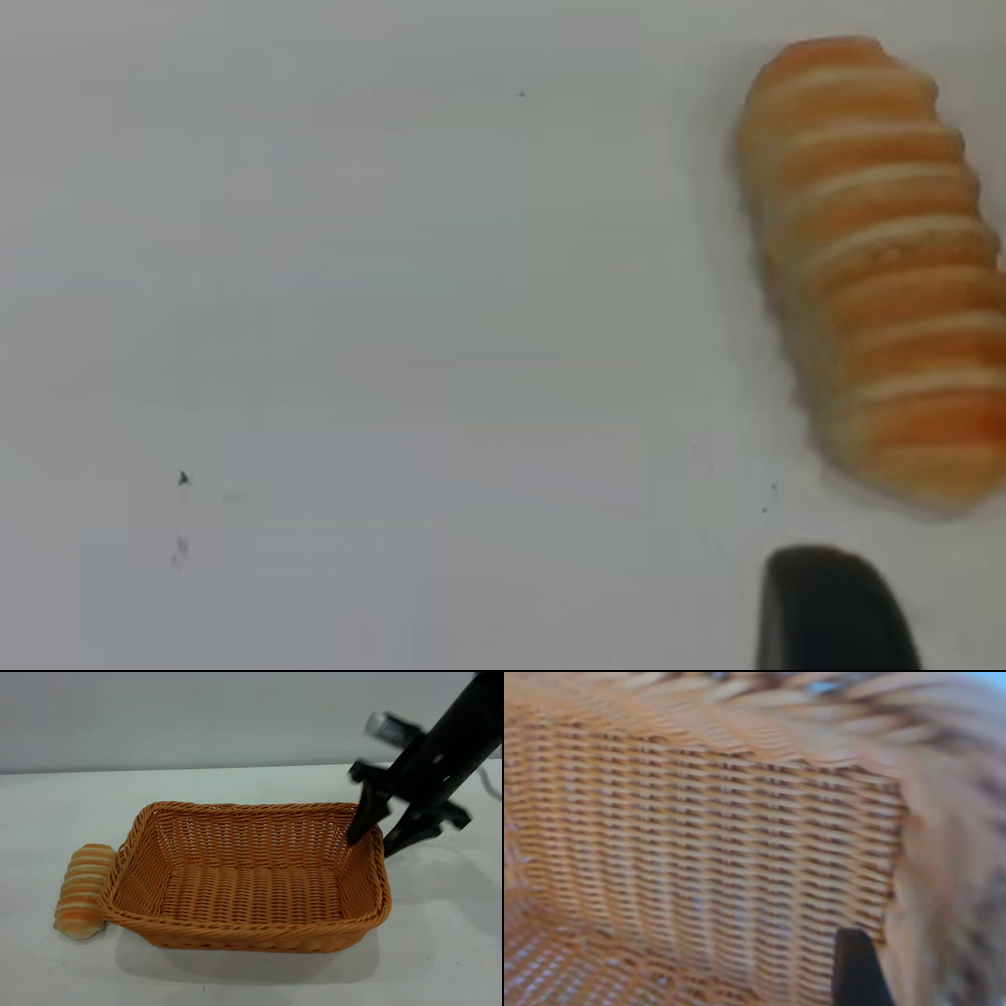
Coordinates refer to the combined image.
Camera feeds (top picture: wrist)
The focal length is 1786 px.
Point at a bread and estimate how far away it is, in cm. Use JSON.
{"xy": [892, 280], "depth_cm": 49.3}
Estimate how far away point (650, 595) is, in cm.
49.3
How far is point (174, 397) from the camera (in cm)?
52.1
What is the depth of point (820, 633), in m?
0.113
